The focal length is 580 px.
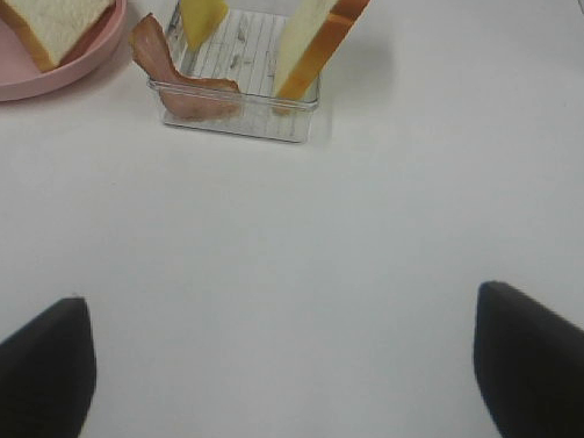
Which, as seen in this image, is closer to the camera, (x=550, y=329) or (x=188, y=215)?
(x=550, y=329)

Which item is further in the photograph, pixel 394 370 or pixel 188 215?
pixel 188 215

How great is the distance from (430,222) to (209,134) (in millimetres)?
187

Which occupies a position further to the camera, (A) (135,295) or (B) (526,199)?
(B) (526,199)

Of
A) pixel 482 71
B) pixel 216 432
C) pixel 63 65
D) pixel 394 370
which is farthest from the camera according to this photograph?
pixel 482 71

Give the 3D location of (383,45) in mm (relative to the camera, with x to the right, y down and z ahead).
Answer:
(89, -167, 554)

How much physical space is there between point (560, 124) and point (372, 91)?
164 mm

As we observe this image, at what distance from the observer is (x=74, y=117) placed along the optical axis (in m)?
0.465

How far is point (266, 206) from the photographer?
0.431 m

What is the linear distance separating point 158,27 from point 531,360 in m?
0.399

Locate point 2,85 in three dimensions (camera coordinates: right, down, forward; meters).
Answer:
(-0.223, -0.103, 0.440)

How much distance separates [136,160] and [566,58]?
41.9cm

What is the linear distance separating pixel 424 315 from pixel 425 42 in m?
0.295

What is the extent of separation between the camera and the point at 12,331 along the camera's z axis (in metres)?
0.359

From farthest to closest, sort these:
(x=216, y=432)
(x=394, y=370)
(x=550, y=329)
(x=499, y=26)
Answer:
(x=499, y=26), (x=394, y=370), (x=216, y=432), (x=550, y=329)

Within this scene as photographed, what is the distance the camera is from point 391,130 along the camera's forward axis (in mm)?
489

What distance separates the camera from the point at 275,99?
439 mm

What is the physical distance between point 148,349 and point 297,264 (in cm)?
11.3

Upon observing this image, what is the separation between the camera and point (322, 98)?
50.5cm

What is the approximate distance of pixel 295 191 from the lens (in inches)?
17.41

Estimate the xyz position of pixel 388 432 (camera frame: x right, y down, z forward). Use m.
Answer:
(0.055, 0.122, 0.346)

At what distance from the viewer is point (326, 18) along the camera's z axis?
41.2 cm

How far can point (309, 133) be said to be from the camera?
1.571 ft
